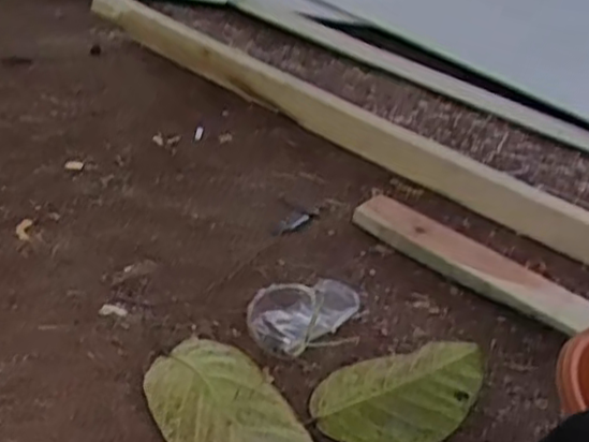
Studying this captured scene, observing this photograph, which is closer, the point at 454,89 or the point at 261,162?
the point at 261,162

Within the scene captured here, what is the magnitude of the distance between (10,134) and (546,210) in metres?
0.790

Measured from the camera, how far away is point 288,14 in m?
1.553

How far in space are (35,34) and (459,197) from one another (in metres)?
0.846

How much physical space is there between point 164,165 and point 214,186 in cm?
10.5

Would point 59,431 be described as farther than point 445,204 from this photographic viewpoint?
No

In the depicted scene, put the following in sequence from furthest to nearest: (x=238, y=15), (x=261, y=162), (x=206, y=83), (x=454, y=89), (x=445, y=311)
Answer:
(x=238, y=15) → (x=454, y=89) → (x=206, y=83) → (x=261, y=162) → (x=445, y=311)

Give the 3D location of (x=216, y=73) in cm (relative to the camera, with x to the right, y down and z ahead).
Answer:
(-13.8, -26.0, 130.5)

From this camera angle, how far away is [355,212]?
1.049 meters

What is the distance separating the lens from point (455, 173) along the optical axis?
1.131 metres

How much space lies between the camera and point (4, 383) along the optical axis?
709 millimetres

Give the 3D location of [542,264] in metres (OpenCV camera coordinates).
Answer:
(0.345, 0.061, 1.058)

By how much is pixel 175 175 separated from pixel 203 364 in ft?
1.308

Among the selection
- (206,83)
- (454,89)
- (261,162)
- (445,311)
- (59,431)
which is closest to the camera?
(59,431)

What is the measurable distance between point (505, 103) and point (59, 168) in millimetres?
806

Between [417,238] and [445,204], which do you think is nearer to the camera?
[417,238]

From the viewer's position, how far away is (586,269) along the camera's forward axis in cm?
106.9

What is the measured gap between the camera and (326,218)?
105.0 cm

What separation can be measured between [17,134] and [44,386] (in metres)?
0.506

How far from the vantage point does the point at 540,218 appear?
1.080m

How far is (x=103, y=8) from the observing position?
1.461 meters

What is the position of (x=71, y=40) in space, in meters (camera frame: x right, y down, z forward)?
(-0.420, -0.340, 1.382)

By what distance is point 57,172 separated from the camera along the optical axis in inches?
40.40
